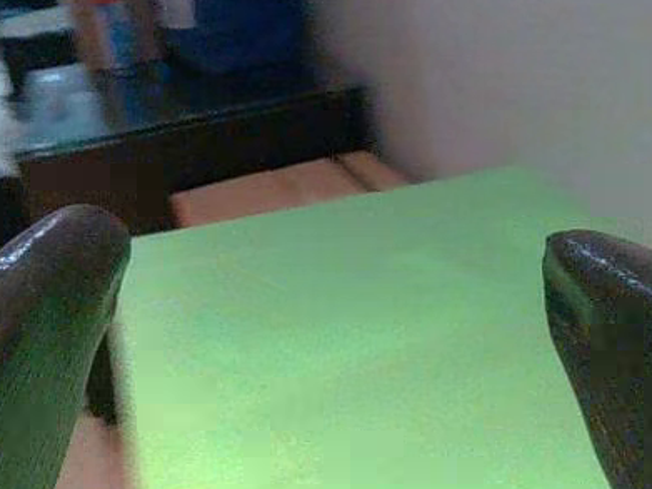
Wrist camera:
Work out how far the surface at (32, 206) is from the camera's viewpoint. approx. 923 mm
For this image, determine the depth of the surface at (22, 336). approx. 69 mm
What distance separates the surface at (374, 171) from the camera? approx. 982 mm
